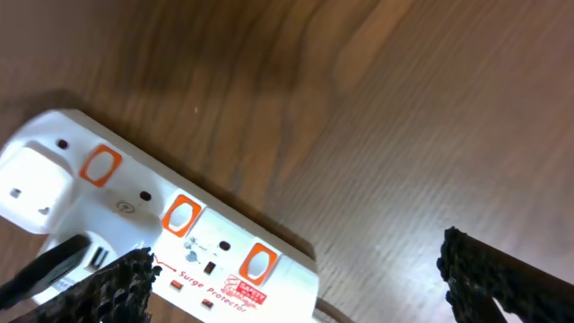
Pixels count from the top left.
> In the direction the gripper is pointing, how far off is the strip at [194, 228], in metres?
about 0.068 m
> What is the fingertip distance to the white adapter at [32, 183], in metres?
about 0.161 m
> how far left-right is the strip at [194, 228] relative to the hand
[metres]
0.054 m left
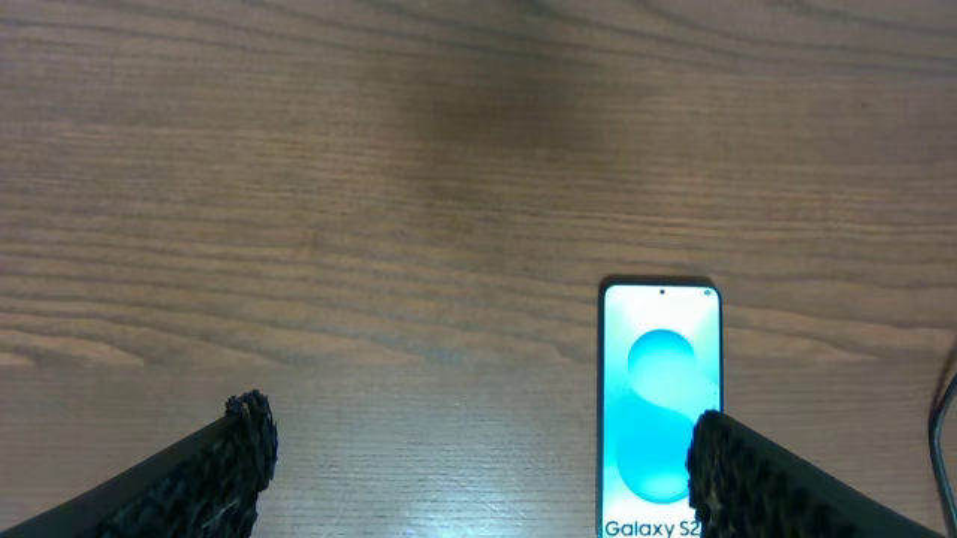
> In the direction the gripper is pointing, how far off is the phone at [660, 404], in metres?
about 0.152 m
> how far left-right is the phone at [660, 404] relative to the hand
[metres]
0.106 m right
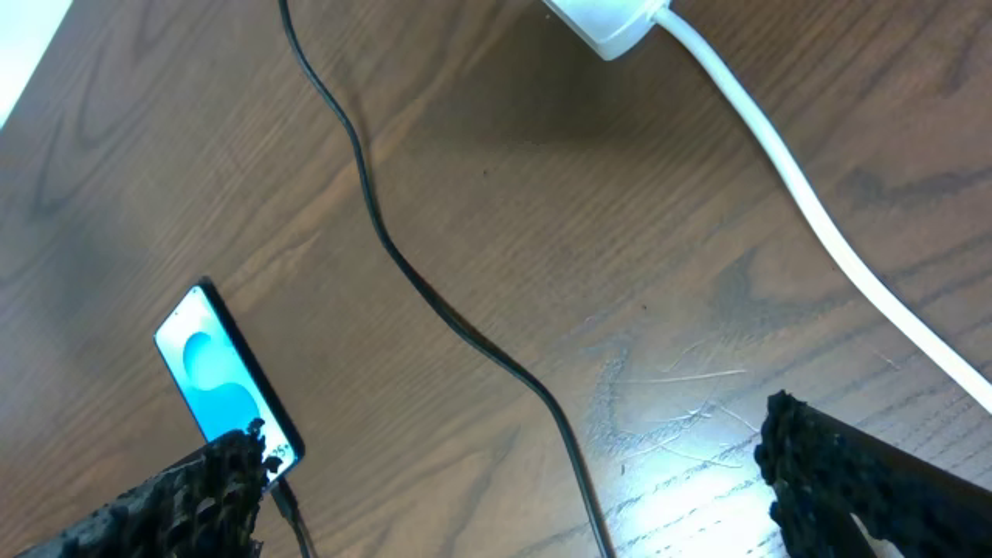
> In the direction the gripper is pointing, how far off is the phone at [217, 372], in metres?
about 0.234 m
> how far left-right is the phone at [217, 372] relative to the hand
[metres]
0.204 m left
